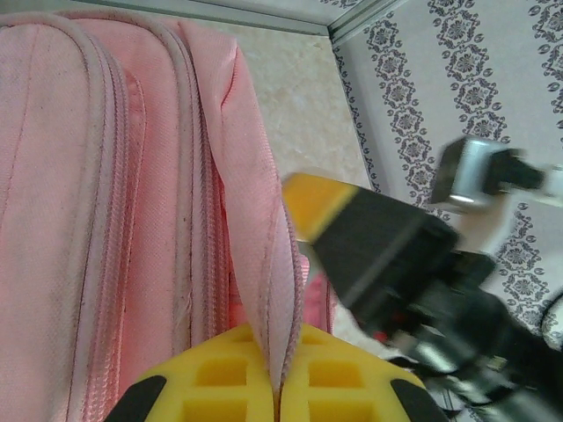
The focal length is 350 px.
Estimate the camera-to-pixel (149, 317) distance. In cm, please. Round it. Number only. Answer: 10
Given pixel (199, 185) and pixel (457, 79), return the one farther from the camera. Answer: pixel (457, 79)
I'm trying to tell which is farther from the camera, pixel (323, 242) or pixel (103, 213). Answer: pixel (323, 242)
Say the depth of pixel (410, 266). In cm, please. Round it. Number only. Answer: 16
